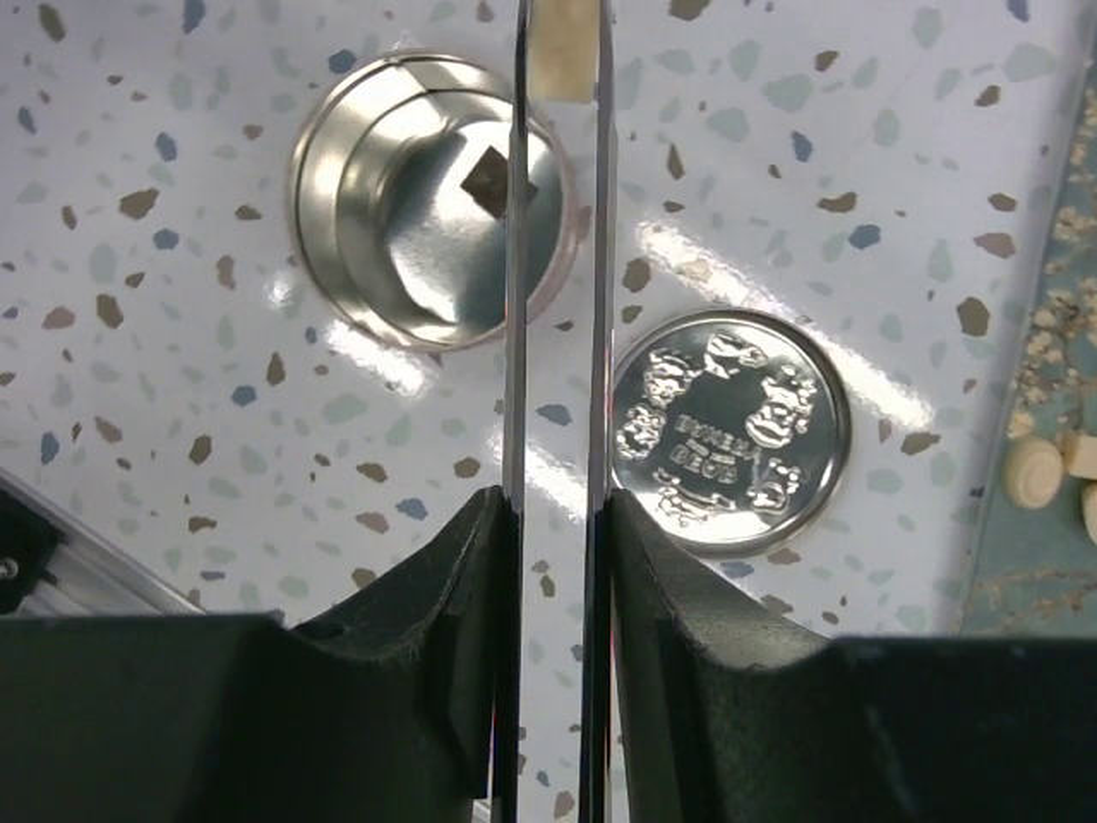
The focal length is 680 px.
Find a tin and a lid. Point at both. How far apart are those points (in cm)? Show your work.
Tin: at (352, 256), depth ~ 36.7 cm
Lid: at (729, 429), depth ~ 37.1 cm
Gap across the image ~ 22.7 cm
Depth gap = 37.1 - 36.7 = 0.4 cm
Total distance = sqrt(gap across the image**2 + depth gap**2) = sqrt(22.7**2 + 0.4**2) = 22.7 cm
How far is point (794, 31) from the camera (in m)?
0.34
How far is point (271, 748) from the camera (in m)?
0.04
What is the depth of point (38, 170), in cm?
39.1
